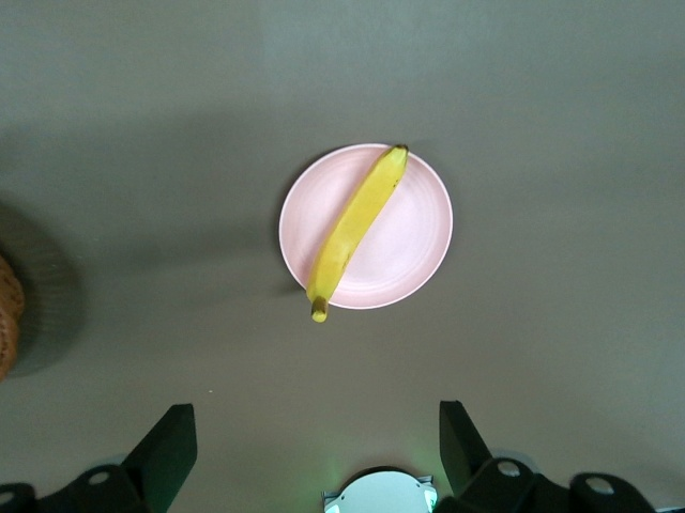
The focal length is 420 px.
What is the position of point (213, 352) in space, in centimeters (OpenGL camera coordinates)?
(-17.1, -12.3, -53.8)

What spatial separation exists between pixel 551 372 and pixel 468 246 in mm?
263

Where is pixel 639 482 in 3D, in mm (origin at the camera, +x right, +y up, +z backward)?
(538, -411, -751)

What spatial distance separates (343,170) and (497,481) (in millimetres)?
384

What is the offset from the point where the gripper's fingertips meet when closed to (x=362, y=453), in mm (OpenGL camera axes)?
(38, -246, -480)

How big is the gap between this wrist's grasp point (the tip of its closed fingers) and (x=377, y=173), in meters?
0.295

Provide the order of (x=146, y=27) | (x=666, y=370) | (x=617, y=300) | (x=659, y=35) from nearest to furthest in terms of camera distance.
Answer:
(x=146, y=27)
(x=659, y=35)
(x=617, y=300)
(x=666, y=370)

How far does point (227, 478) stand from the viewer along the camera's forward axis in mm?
635

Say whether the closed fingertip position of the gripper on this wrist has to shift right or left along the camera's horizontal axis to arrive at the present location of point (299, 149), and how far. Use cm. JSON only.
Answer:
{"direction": "left", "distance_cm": 3.8}

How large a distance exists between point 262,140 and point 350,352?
296mm

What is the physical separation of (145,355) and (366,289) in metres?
0.297

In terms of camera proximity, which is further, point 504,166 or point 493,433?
point 493,433

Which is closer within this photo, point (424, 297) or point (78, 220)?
point (78, 220)

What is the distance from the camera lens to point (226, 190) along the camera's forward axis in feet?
1.491

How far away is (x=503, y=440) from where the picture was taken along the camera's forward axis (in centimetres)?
66.7

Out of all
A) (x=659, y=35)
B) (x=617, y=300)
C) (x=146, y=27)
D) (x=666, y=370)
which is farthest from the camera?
(x=666, y=370)

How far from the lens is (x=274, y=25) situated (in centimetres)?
39.4

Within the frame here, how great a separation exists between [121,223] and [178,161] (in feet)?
0.322

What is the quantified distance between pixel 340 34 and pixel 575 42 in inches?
9.70

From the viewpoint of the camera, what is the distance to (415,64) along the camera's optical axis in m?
0.422

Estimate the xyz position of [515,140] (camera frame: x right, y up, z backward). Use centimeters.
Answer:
(19.2, 13.3, -46.5)

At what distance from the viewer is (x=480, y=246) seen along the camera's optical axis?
516 mm

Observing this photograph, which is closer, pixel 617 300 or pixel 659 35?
pixel 659 35

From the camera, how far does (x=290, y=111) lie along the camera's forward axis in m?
0.428

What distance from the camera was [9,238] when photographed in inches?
17.71

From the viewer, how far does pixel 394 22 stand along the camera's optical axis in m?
0.404

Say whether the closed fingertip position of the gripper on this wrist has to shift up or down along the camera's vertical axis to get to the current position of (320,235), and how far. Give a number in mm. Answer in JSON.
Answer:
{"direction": "up", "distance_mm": 86}
